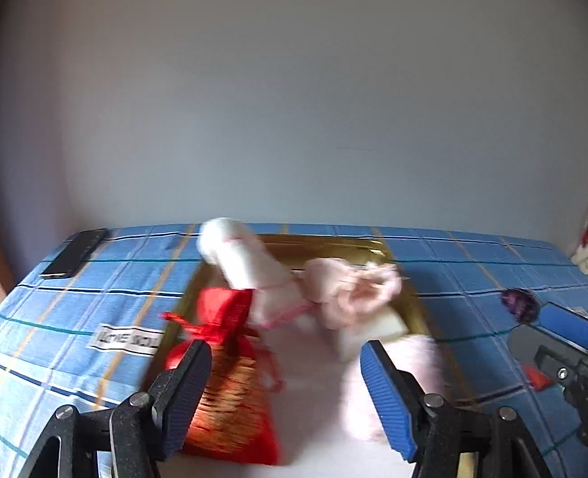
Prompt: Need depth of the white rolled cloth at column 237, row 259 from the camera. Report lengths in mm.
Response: About 218 millimetres

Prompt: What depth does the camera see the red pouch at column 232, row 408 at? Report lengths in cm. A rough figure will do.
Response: About 13 centimetres

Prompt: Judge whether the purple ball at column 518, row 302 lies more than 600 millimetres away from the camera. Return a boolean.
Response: False

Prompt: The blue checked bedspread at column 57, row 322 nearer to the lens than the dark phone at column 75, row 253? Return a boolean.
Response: True

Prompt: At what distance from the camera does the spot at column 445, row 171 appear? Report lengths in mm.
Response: About 480 millimetres

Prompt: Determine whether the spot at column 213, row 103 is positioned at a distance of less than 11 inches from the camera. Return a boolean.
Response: False

